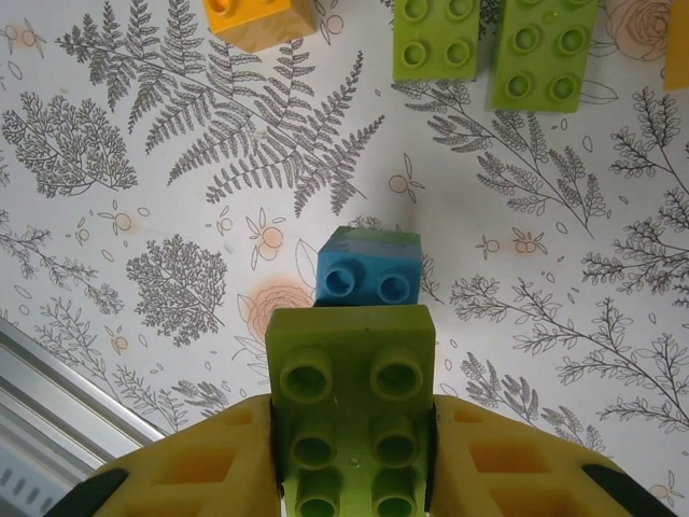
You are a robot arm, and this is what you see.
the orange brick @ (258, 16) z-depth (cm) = 15
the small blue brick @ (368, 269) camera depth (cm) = 10
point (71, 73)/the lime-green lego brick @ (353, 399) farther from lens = point (71, 73)
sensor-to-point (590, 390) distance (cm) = 21
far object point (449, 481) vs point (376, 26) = point (376, 26)
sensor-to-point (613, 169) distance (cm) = 18
